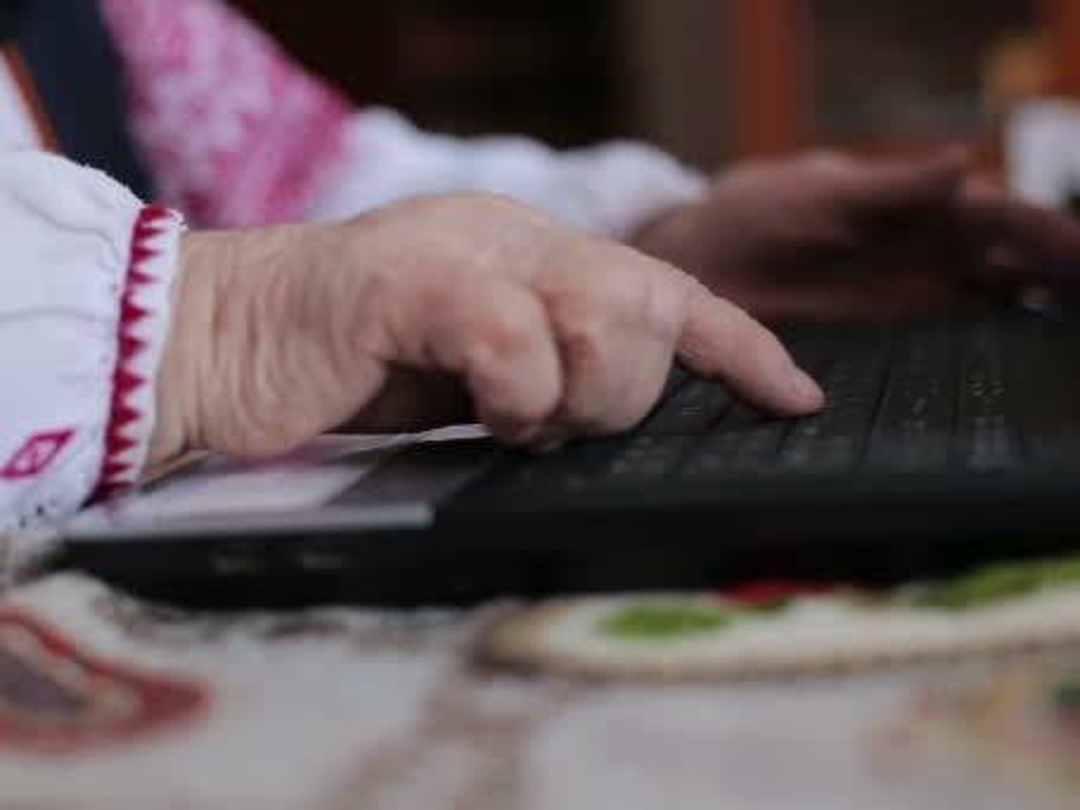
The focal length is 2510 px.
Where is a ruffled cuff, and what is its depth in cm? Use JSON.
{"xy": [138, 346], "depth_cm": 58.7}
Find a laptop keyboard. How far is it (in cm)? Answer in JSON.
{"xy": [865, 410], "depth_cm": 61.0}
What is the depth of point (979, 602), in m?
0.480
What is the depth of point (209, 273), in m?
0.600
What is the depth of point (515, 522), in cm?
51.3
